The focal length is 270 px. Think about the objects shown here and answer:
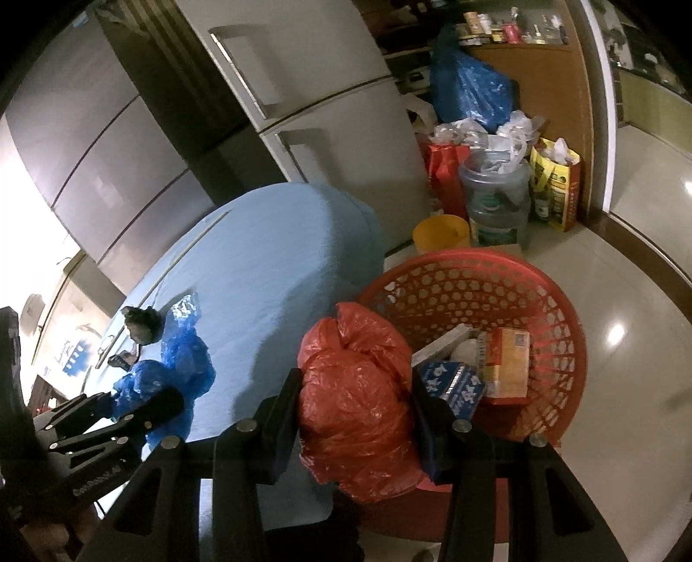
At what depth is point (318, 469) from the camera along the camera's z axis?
0.079 metres

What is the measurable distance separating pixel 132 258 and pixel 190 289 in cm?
65.4

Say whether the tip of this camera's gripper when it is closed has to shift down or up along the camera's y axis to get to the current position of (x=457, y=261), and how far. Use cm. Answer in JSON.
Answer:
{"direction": "up", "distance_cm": 8.5}

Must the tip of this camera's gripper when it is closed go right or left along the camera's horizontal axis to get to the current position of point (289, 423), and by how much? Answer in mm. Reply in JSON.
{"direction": "left", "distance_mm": 22}

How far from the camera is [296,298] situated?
25.7 cm

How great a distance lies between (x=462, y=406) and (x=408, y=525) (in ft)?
0.547

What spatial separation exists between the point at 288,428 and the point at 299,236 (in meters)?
0.291

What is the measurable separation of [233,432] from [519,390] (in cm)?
26.8

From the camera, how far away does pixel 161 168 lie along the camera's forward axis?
61.1cm

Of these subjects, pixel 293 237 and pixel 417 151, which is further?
pixel 417 151

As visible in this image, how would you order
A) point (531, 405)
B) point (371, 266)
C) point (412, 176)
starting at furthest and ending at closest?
point (412, 176), point (371, 266), point (531, 405)

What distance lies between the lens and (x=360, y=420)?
8.0 centimetres

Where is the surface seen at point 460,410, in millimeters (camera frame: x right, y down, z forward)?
(107, 103, 226)

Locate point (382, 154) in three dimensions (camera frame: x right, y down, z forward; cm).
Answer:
(12.0, -54.5, 85.6)

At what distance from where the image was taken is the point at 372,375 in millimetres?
89

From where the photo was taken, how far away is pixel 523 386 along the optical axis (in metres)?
0.228

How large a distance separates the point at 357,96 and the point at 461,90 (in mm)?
528

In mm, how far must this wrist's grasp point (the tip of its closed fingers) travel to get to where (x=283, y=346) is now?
111

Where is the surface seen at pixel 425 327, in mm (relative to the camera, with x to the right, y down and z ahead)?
(100, 31, 341)

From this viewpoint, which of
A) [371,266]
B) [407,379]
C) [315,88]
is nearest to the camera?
[407,379]

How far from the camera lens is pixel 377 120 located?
0.765 meters

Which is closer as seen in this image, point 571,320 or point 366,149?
point 571,320

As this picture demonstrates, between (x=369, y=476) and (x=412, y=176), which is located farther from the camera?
(x=412, y=176)

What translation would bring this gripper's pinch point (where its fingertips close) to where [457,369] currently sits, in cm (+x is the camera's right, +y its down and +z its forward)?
(11.0, 3.1, 12.4)

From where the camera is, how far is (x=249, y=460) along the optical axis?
63 millimetres

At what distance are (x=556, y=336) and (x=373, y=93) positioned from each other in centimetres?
90.2

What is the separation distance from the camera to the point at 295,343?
0.723ft
